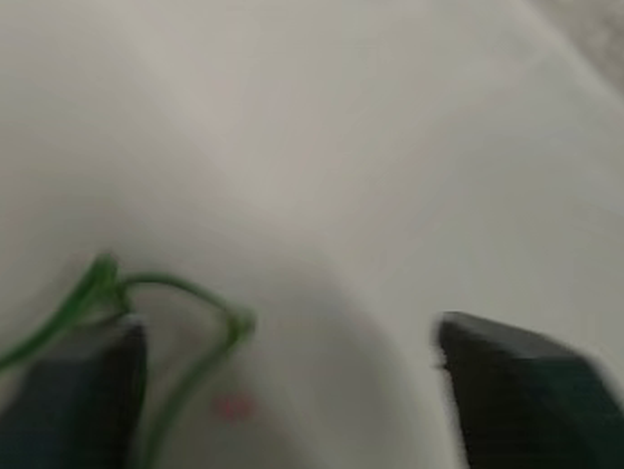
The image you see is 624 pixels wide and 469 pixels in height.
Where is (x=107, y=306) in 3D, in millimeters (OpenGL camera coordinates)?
(-32, -11, -108)

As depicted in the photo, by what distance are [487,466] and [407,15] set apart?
125 mm

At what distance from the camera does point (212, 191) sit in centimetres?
12.5

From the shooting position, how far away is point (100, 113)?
0.397ft

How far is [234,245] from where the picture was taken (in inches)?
4.79

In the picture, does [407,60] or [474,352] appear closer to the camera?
[474,352]

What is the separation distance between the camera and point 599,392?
0.249 feet

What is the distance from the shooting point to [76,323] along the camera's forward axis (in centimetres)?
10.3

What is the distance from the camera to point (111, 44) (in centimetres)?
13.0

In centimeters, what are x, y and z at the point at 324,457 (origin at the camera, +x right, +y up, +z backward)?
(0.2, -3.4, -10.7)

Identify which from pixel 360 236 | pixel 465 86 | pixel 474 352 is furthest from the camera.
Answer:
pixel 465 86

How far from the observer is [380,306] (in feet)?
0.434

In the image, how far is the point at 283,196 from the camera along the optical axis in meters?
0.134

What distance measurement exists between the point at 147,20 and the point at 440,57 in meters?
0.077

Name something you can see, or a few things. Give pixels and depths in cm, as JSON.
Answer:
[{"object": "bare green stem", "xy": [241, 325], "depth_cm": 12.0}]

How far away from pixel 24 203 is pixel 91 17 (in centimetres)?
4.1

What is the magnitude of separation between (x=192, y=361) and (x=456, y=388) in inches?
1.60

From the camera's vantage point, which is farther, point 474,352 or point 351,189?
point 351,189
